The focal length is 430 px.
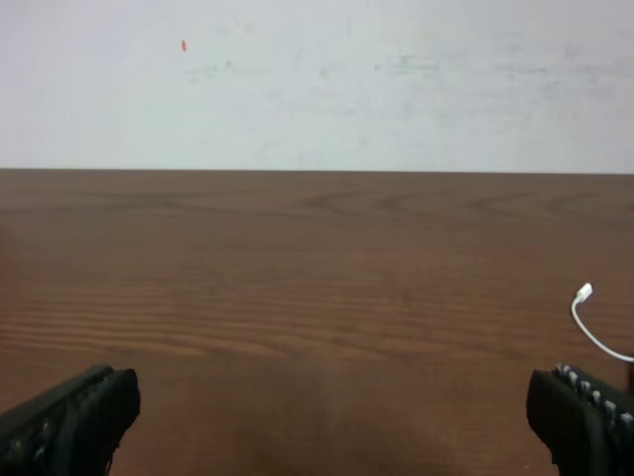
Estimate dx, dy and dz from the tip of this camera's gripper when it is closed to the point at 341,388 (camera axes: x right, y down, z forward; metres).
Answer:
(0.014, 0.070, 0.200)

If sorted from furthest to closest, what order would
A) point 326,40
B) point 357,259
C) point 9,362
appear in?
1. point 326,40
2. point 357,259
3. point 9,362

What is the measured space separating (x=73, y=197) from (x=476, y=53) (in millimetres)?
544

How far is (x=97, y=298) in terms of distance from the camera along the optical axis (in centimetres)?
38.8

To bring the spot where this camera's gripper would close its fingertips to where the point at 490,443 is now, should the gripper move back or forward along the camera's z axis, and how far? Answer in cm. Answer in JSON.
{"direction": "forward", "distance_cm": 16.1}

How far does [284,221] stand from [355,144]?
0.173 meters

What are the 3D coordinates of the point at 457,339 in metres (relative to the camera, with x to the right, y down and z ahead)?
(0.110, 0.079, 0.331)

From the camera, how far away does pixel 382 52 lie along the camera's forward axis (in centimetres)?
53.0

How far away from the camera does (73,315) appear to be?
0.368 metres

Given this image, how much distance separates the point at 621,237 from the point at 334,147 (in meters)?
0.362

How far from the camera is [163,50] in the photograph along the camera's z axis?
54.5 cm

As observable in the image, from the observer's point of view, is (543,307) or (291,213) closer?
(543,307)

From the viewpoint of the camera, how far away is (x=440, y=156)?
0.596 m

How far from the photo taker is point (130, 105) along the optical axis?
584mm

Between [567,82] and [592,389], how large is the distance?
579mm

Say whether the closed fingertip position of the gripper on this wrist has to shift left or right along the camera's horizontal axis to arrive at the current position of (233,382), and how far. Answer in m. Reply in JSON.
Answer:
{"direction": "left", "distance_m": 0.062}

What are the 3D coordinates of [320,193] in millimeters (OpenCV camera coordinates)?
(5, -57, 556)

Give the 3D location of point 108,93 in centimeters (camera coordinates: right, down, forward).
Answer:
(-27.5, -19.1, 57.7)

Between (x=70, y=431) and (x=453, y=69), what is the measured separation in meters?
0.565

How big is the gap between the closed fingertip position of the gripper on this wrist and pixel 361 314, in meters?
0.268

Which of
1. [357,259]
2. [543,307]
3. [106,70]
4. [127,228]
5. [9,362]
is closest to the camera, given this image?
[9,362]

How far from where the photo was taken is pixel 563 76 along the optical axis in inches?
20.93

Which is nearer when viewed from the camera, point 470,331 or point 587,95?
point 470,331

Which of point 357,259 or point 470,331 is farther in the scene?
point 357,259

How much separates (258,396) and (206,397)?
35mm

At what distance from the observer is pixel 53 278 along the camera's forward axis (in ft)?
1.355

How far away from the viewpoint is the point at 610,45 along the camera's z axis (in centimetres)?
51.1
